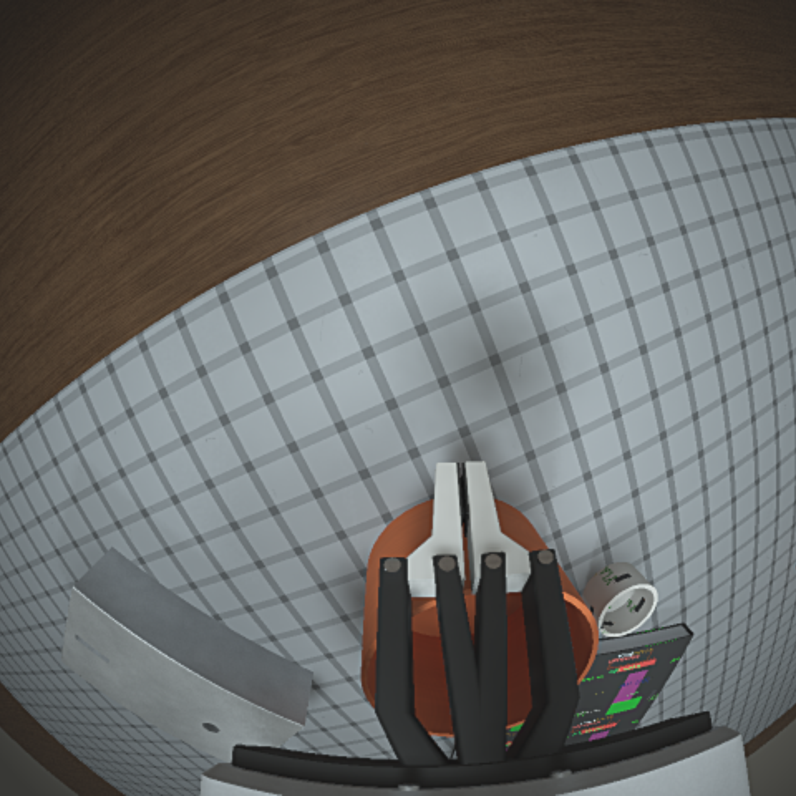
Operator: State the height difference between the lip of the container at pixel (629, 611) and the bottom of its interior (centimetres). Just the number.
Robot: 2
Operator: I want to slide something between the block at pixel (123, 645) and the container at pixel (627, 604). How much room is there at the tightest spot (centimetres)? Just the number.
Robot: 18
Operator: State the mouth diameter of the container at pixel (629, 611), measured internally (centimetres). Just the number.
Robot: 4
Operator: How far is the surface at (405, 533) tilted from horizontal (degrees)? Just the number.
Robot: 90
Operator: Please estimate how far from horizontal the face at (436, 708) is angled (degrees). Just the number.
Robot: 90
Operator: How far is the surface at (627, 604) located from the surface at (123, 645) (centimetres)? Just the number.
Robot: 31
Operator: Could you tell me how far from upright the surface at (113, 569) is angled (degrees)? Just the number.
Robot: 0
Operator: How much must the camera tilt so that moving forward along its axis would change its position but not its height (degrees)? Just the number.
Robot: 78
